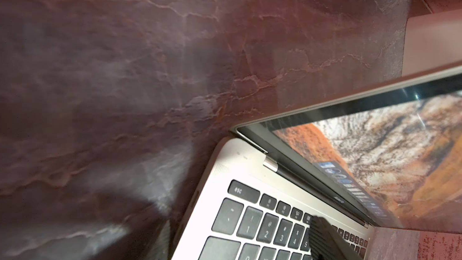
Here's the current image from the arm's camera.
**by how far is the laptop above or below the gripper axis in the wrist cam image
Use cm. Answer in JSON. Count down as positive.**
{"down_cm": -2.5}

**If the end effector travels 3 cm straight along where it's pointed, does it stop short of the laptop? Answer in JSON.**
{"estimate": false}

**Tell me which way, left or right, the TCP should go for the laptop. Answer in JSON.**
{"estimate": "right"}

